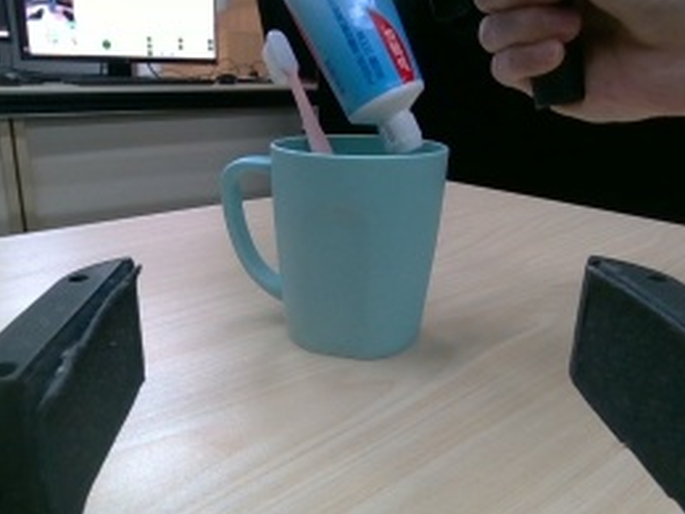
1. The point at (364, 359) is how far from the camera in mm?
Its depth is about 285 mm.
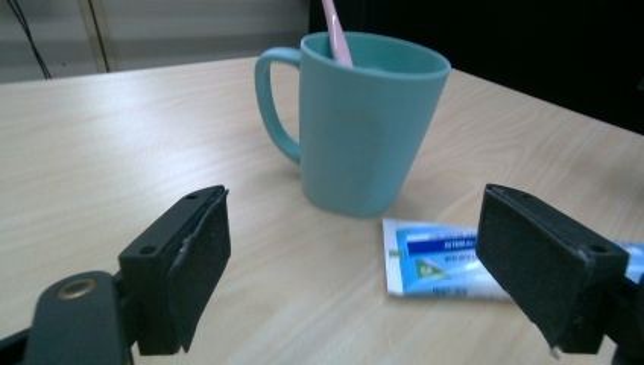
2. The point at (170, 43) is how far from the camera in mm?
Its depth is about 1319 mm.
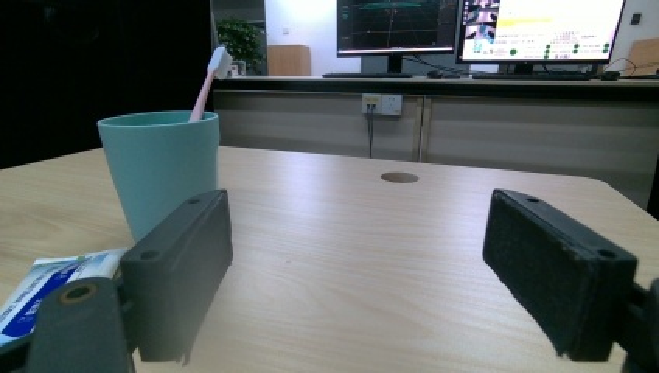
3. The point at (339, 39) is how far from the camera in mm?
Its depth is about 1767 mm.
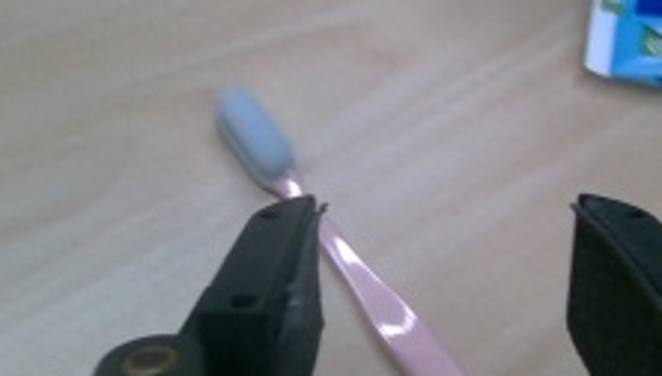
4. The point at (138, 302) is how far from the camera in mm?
Its depth is about 169 mm.
